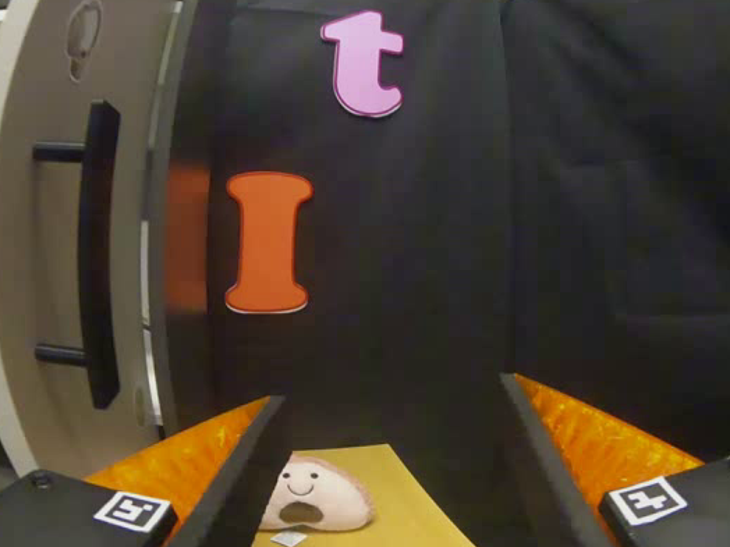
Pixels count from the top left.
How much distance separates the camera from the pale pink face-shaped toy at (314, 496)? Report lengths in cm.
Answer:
60.8 cm
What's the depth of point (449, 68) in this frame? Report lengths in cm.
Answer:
98.7 cm
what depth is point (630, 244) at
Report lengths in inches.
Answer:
33.3 in
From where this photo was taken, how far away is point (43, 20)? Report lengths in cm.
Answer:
12.3 cm
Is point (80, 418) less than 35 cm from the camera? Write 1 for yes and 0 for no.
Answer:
1
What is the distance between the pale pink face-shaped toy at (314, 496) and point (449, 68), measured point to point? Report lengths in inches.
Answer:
42.6 in
